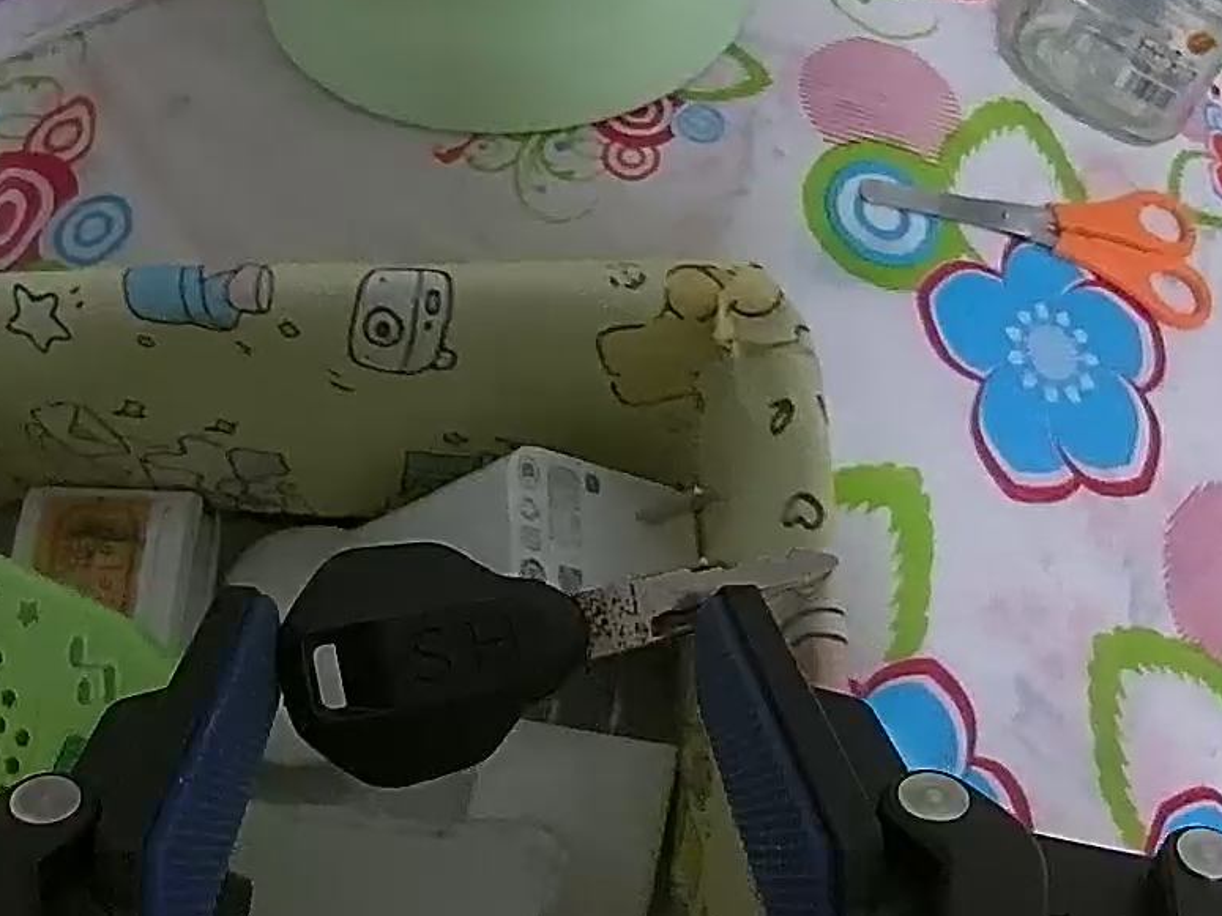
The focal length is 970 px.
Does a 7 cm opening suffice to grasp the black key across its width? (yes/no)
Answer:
Yes.
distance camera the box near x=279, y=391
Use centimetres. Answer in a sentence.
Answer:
In camera coordinates, the box near x=279, y=391 has a depth of 17.3 cm.
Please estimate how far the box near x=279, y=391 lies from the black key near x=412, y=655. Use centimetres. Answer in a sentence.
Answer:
The straight-line distance between the box near x=279, y=391 and the black key near x=412, y=655 is 6.9 cm.
